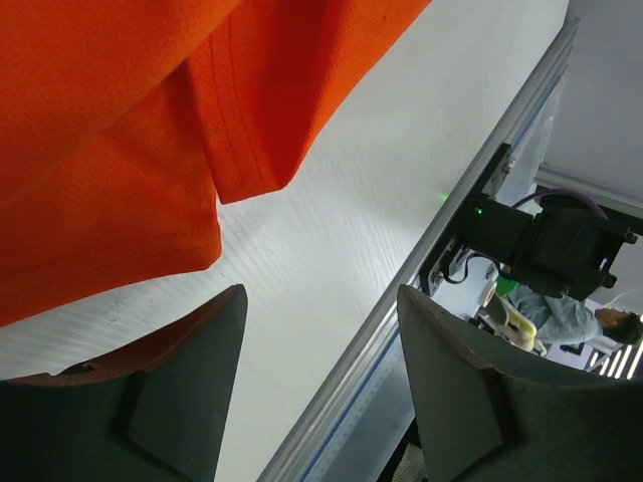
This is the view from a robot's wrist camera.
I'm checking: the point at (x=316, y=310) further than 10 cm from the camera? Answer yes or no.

yes

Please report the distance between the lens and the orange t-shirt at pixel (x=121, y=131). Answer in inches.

4.2 in

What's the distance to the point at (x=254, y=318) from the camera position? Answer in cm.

20.9 cm

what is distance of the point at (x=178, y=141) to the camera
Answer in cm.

12.0 cm

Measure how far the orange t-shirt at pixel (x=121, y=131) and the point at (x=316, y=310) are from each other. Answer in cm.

18.4 cm

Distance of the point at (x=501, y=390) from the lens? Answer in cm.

6.1 cm

